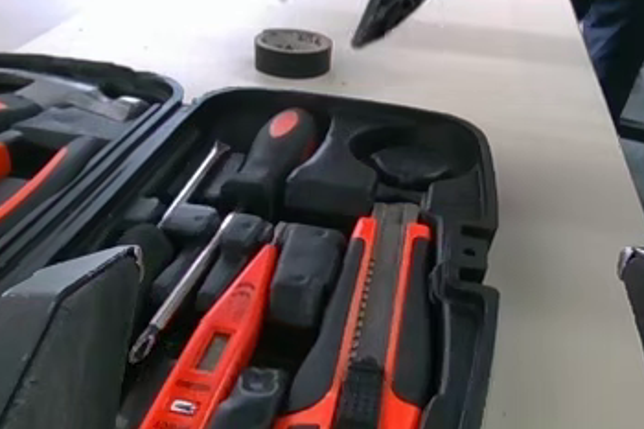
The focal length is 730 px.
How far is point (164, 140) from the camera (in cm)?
31.0
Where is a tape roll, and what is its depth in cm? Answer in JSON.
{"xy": [295, 52], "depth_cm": 46.3}
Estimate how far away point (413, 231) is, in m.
0.27
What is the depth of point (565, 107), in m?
0.44
